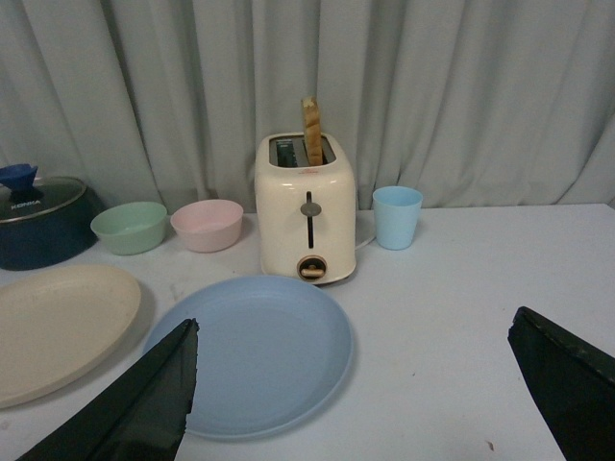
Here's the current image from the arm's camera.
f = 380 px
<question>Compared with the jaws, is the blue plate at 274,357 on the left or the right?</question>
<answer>It's left for the blue plate at 274,357.</answer>
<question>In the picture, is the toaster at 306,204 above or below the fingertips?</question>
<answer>The toaster at 306,204 appears above the fingertips in the picture.</answer>
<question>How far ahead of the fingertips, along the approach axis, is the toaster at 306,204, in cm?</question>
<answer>33.7 cm from the fingertips.</answer>
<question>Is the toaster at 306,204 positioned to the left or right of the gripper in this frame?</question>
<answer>Pretty sure it's left.</answer>
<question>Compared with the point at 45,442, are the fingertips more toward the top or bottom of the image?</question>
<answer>The fingertips are nearer the top of the image than the point at 45,442.</answer>
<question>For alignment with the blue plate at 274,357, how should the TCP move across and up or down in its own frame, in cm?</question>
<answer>Move the gripper 4.6 cm left and 25.8 cm down.</answer>
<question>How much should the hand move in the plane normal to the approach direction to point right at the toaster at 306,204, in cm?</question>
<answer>To line the gripper up with the toaster at 306,204 in its own frame, it should move 1.2 cm left and 12.6 cm down.</answer>
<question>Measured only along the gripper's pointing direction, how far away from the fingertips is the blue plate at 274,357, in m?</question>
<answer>Around 0.221 m forward.</answer>
